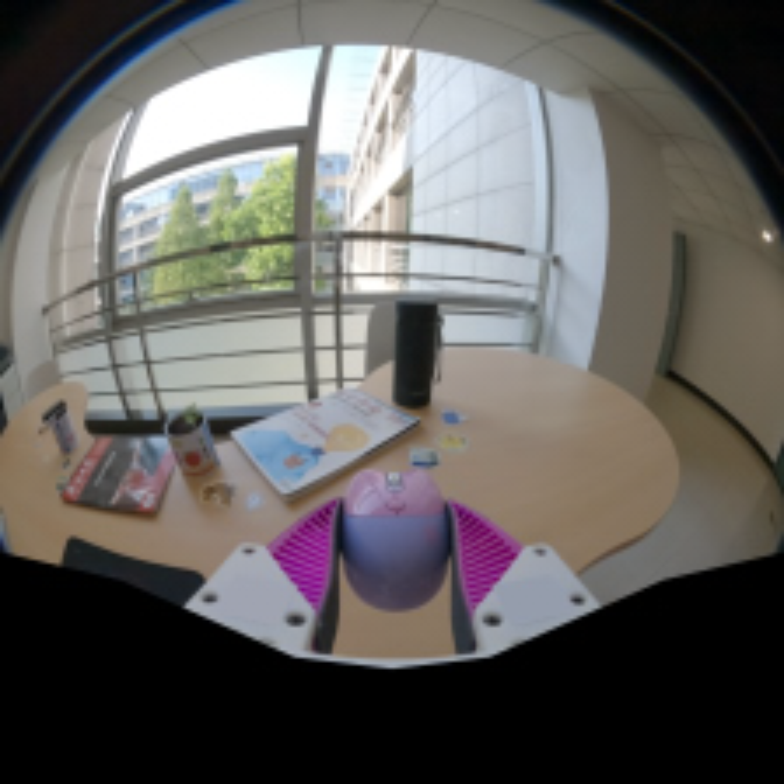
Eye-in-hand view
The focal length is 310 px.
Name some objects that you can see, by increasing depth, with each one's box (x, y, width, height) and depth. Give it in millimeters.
- potted plant cup: [164, 402, 56, 74], 365 mm
- small colorful sticker: [200, 483, 34, 25], 366 mm
- small colorful sticker: [410, 448, 28, 21], 482 mm
- small colorful sticker: [434, 434, 35, 18], 520 mm
- black cylindrical speaker: [392, 301, 49, 109], 559 mm

